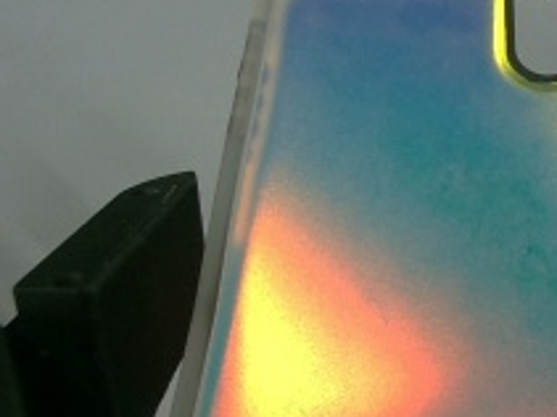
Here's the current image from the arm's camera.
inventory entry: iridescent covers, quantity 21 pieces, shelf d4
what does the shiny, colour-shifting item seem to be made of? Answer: it looks like smooth plastic with a clear edge.
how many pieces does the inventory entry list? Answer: 21 pieces
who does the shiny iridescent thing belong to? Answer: i can't tell who owns it from a photo.
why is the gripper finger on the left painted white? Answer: it isn't white, it's black
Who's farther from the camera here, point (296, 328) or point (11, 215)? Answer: Point (11, 215)
